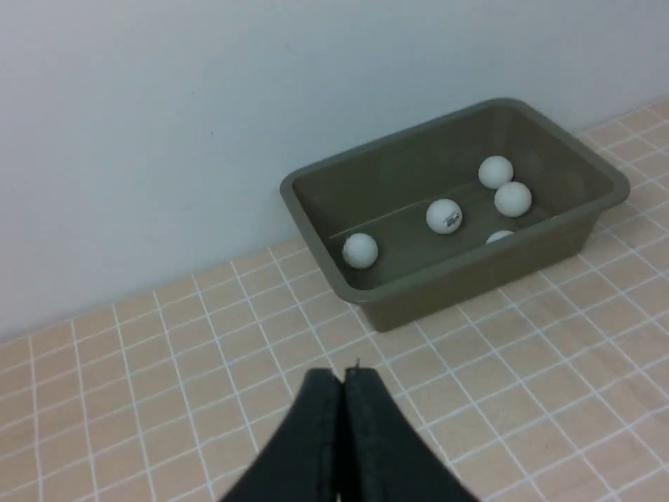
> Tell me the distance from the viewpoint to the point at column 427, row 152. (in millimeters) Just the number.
744
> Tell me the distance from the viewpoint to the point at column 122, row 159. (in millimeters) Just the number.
642
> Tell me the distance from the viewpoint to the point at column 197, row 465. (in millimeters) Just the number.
558
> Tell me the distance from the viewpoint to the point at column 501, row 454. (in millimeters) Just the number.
520
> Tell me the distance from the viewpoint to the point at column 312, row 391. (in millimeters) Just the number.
103
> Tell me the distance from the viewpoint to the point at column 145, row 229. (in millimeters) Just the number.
702
